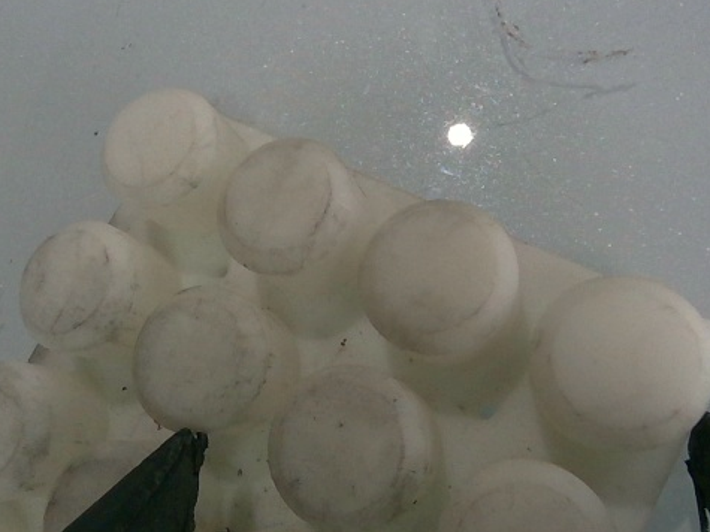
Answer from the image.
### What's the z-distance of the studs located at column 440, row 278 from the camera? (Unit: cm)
9.8

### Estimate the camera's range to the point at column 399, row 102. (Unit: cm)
14.5

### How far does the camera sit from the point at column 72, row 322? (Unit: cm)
11.8

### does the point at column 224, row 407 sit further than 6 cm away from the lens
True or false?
True

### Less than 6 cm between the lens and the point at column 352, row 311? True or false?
False

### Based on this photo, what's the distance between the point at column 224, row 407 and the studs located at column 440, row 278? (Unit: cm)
4.2

